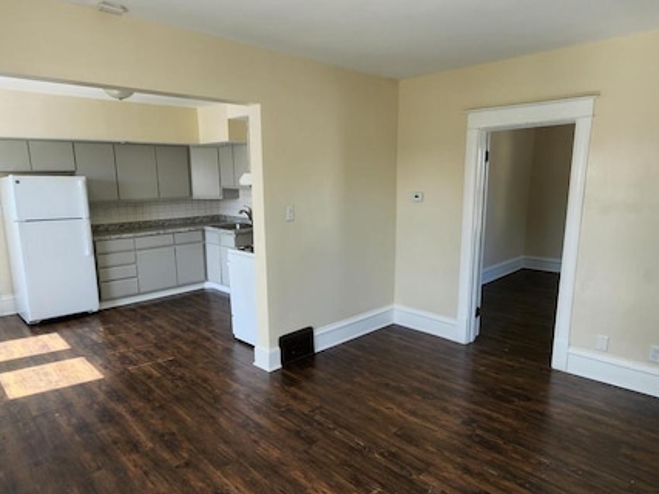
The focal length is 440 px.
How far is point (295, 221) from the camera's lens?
3655 mm

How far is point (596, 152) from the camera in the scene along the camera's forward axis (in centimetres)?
322

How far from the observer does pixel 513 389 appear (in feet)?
10.6

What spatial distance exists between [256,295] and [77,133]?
313 centimetres

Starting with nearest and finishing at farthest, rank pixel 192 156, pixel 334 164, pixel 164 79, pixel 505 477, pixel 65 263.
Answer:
pixel 505 477, pixel 164 79, pixel 334 164, pixel 65 263, pixel 192 156

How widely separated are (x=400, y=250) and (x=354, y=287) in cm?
71

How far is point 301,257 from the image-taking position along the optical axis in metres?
3.73

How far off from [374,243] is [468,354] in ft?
4.50

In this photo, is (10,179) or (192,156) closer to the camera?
(10,179)

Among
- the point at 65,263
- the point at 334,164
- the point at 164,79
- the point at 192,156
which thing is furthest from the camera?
the point at 192,156

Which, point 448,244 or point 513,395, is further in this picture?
point 448,244

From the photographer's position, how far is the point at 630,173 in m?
3.09

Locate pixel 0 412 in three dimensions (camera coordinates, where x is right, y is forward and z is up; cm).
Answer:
(-225, 293, -114)

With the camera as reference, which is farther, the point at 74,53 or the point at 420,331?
the point at 420,331

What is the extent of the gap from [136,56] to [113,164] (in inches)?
128

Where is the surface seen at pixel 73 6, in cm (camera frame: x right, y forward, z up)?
(-137, 242, 127)

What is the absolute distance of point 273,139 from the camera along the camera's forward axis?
3427mm

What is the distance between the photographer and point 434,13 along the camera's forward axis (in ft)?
8.48

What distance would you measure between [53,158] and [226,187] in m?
2.04

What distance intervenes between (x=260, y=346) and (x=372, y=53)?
2477 millimetres

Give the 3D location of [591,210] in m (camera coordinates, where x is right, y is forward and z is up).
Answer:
(1.94, 3.27, 0.26)

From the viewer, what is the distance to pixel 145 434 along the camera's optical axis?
2686 mm

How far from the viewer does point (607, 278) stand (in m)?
3.25
